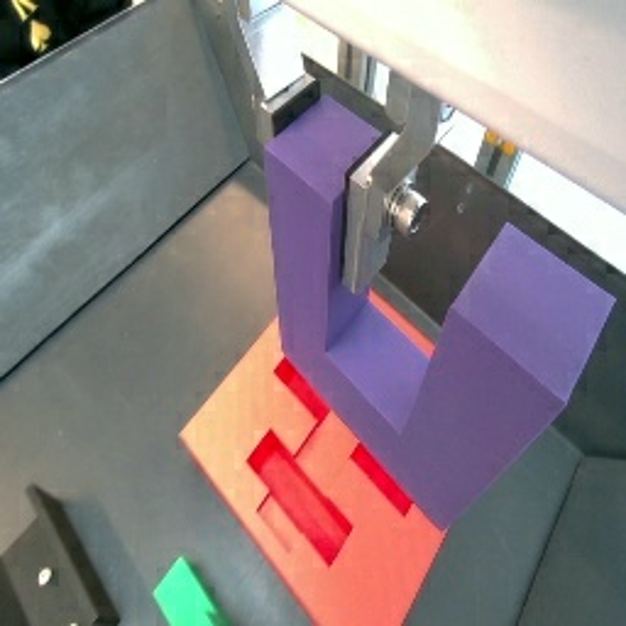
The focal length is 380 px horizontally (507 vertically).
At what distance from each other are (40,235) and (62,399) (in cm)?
15.7

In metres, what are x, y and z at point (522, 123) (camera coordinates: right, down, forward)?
(0.034, -0.022, 0.060)

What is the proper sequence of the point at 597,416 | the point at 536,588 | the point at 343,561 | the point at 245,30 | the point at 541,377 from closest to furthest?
the point at 541,377 → the point at 245,30 → the point at 343,561 → the point at 536,588 → the point at 597,416

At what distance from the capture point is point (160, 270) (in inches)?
20.54

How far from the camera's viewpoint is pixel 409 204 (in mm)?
107

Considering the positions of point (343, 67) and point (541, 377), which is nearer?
point (541, 377)

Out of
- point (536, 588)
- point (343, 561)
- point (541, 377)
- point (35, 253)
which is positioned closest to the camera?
point (541, 377)

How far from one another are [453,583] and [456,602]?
1.2 cm

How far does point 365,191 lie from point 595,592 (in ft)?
1.23

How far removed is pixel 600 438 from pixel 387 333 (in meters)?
0.36

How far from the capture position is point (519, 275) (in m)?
0.10

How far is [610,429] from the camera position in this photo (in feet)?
1.22

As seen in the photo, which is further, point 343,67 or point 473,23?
point 343,67

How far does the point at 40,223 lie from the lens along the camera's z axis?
469 millimetres

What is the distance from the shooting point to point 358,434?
0.18m

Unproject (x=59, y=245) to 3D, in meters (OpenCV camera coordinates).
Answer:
(-0.312, -0.064, 0.480)

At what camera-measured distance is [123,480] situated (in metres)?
0.41

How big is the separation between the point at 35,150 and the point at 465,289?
54.5cm

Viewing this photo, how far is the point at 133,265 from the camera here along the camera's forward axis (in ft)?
1.73

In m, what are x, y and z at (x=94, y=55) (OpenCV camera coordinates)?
(-0.277, -0.253, 0.494)

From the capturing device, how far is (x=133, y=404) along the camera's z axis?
441 millimetres

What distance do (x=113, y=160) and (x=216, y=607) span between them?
0.43 meters
